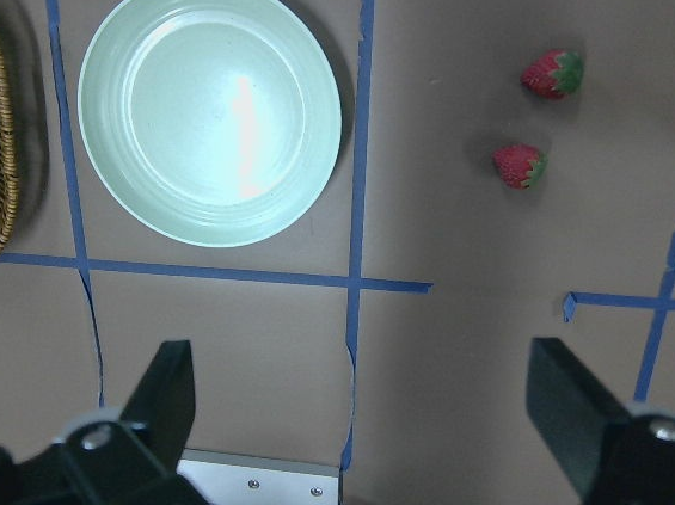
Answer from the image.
Before the grasp: does the strawberry at (520, 164) fit within a 19 millimetres grip aperture? (Y/N)
Answer: N
I want to know how far the plate at (209, 111) is from the camera.
Answer: Around 420 millimetres.
